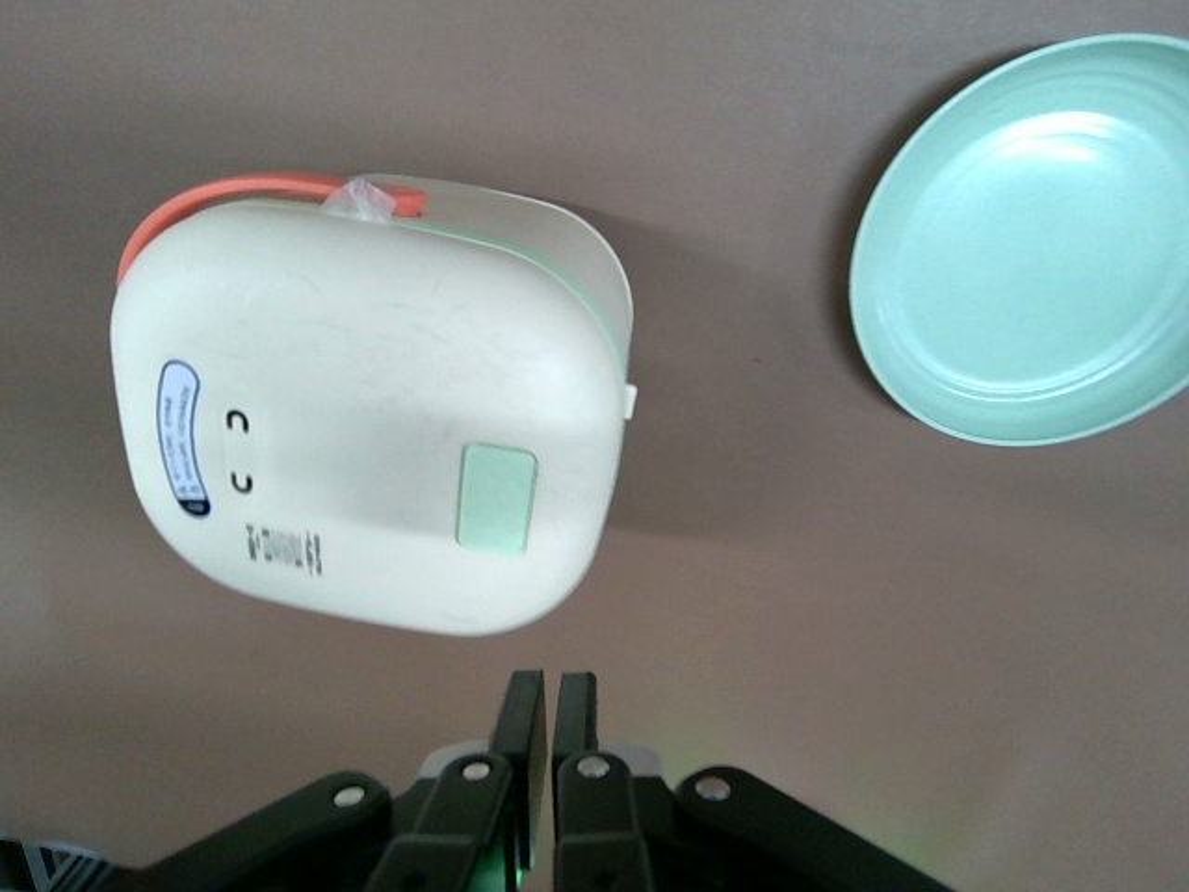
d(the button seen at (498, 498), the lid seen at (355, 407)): 58 mm
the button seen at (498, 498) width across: 26 mm
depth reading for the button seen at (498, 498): 255 mm
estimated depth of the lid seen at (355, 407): 243 mm
